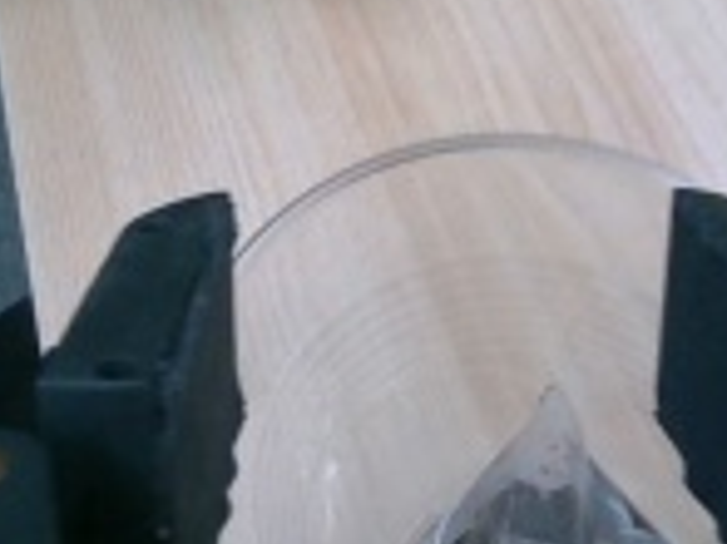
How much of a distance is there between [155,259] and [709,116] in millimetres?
176

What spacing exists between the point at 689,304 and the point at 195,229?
0.149ft

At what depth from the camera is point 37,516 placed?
0.213 feet

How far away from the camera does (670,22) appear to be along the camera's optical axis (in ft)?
0.82

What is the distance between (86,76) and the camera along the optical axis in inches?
10.70

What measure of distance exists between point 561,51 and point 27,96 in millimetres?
134

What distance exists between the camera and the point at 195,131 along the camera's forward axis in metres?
0.26

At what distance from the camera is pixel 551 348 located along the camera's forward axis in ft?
0.69

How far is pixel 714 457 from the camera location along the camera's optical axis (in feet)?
0.31

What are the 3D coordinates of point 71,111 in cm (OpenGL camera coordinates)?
(-7.3, 4.0, -26.6)

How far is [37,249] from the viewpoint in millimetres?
246

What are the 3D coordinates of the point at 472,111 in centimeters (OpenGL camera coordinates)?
(2.5, 3.7, -24.6)

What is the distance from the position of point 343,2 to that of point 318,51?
17 millimetres

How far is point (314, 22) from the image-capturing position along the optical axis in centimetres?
26.9

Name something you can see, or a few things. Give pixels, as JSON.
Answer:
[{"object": "cup", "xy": [427, 323]}]
